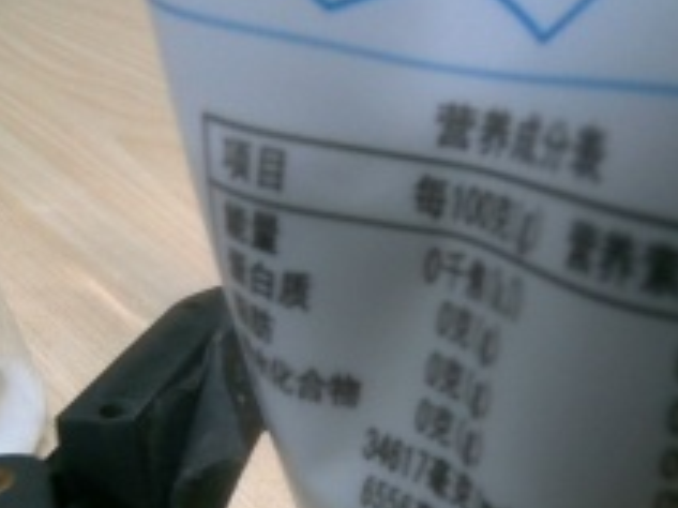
Please verify whether the lens is less than 160 millimeters from pixel 187,236.
1) No
2) Yes
1
Could you tell me how far apart pixel 187,236 and pixel 94,139 really are?
1) 25 millimeters
2) 39 millimeters
3) 63 millimeters
4) 100 millimeters
4
Less than 440 millimeters from the camera: is that where pixel 94,139 is?
1) No
2) Yes
2
Which would the camera see as farther away: pixel 65,393 or pixel 78,268?
1) pixel 65,393
2) pixel 78,268
2
Now find how far pixel 65,393 is from pixel 78,268.
1) 185 millimeters
2) 106 millimeters
3) 322 millimeters
4) 61 millimeters
4
How far away from the viewer does pixel 33,162 sit?
1) 311 millimeters
2) 437 millimeters
1
pixel 53,381 vs pixel 62,143, which is further away
1) pixel 53,381
2) pixel 62,143
2
For the log: distance between pixel 53,381 and pixel 33,162?
1) 74 millimeters
2) 144 millimeters
2
